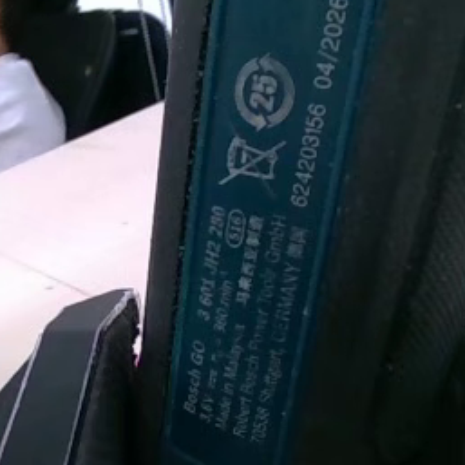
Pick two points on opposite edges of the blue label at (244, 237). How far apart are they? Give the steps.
Physical size ~ 1.3 cm
Opposite edges: (186, 230), (326, 247)
Size in the image = sqrt((326 - 186)**2 + (247 - 230)**2) = 141 px
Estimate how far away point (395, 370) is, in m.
0.067
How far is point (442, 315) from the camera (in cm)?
6.6
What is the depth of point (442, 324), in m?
0.067
